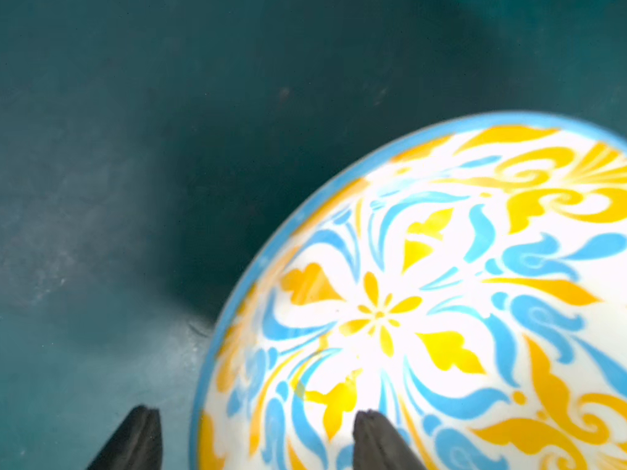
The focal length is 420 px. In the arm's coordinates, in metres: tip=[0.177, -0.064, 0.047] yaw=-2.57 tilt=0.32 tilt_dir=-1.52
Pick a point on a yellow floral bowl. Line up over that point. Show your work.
Yellow floral bowl: at (484, 291)
Going straight down, the gripper lands at: (254, 411)
Offset right in the picture ≈ 0.074 m
Offset up in the picture ≈ 0.017 m
Picture right, in the arm's axes = (cos(yaw), sin(yaw)) = (cos(-2.57), sin(-2.57)) = (-0.841, -0.541)
Picture up, in the arm's axes = (-sin(yaw), cos(yaw)) = (0.541, -0.841)
Move = offset right × picture right + offset up × picture up = 0.074 × (-0.841, -0.541) + 0.017 × (0.541, -0.841) = (-0.053, -0.054) m
Goal = tip + move = (0.177, -0.064) + (-0.053, -0.054) = (0.124, -0.118) m
Length of the move = √((-0.053)² + (-0.054)²) = 0.076 m
Already lined up (within 0.02 m)? 0.076 ≥ 0.02, so no
